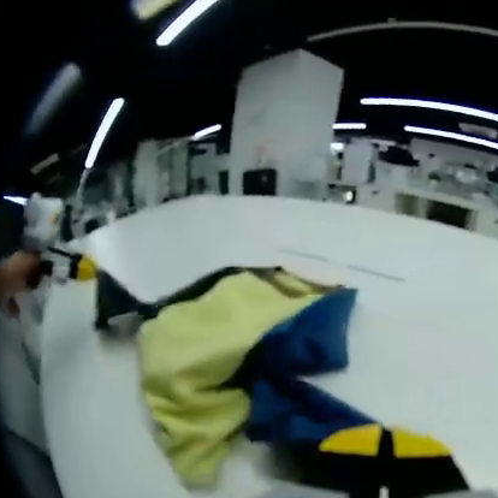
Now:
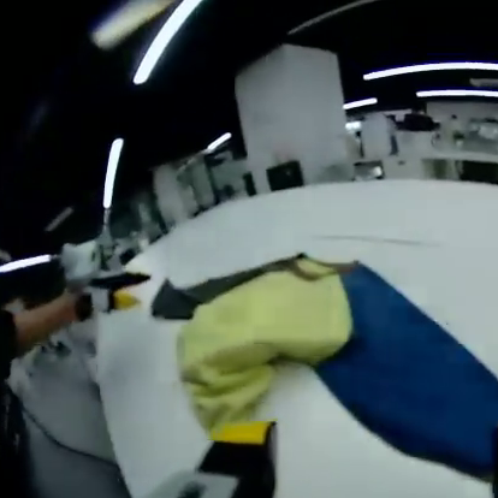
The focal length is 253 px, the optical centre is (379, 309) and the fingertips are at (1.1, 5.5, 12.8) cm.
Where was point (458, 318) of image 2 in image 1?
[420, 352]
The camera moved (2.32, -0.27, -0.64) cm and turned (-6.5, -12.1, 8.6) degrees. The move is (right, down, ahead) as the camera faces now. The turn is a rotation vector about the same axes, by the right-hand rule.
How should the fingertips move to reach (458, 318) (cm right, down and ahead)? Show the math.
Same point in image 1: (420, 352)
Lens distortion: small
With the camera's turn undone = (420, 352) rotated by (6.5, 12.1, -8.6) degrees = (481, 314)
Parallax in x = 481 − 458 = 23 px
Pixels from centre = 481 − 379 = 102 px
Depth = (focal length × move right − pixels from centre × move ahead) ÷ parallax = (253 × 2.32 − 102 × (-0.64)) ÷ 23 = (586.96 − (-65.28)) ÷ 23 = 652.24 ÷ 23 = 28.4 cm
Right of the camera ≈ 9.2 cm
Down from the camera ≈ 1.0 cm
From the fingertips = (right, down, depth) − fingertips = (9.2, 1.0, 28.4) − (1.1, 5.5, 12.8) = (8.1, -4.5, 15.6) cm
Would closing now pinch that exact spot? no
